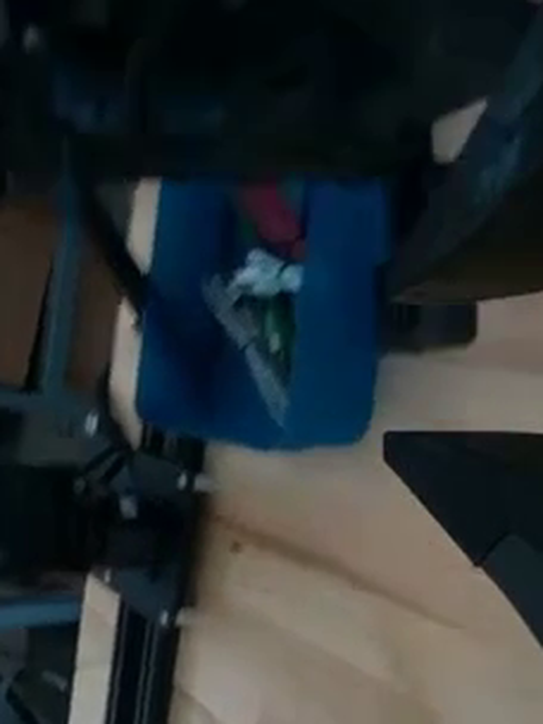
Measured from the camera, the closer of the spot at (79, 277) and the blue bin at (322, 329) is the blue bin at (322, 329).
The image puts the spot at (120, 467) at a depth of 62.1 cm.
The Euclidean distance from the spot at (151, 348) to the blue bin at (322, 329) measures 17.7 cm.
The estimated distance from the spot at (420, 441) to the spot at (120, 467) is 55.3 cm.
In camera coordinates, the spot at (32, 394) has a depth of 213.6 cm.
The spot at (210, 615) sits 56.7 cm from the camera.
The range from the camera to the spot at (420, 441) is 9.1 cm.
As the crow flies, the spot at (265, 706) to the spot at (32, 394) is 176.4 cm.
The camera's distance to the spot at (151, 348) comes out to 56.6 cm.
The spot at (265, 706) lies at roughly 50.3 cm from the camera.
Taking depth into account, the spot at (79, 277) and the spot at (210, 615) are 171.1 cm apart.
